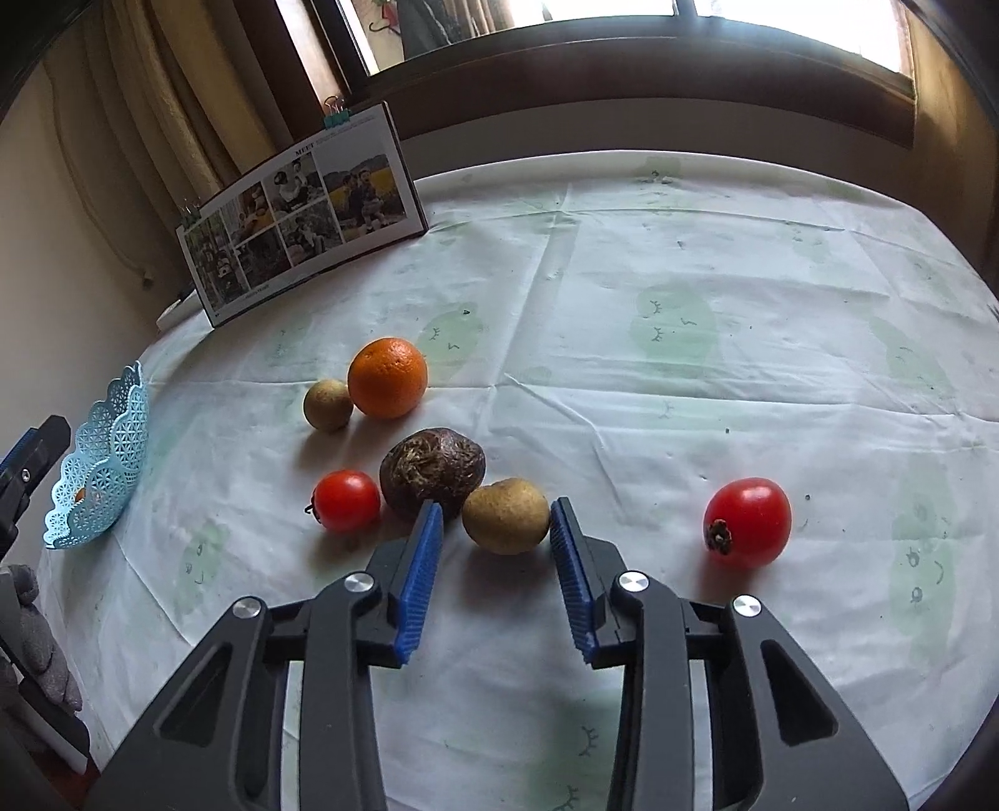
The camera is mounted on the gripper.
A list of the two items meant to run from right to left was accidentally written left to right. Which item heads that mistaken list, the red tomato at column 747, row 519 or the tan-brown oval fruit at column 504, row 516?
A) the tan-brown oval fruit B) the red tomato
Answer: A
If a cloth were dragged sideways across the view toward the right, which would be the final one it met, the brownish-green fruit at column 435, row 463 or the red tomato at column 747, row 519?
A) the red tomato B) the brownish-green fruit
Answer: A
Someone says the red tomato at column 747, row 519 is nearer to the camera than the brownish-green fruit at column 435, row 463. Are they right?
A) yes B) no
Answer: A
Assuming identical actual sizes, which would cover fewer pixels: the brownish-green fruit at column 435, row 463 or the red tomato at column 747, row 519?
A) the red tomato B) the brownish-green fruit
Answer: B
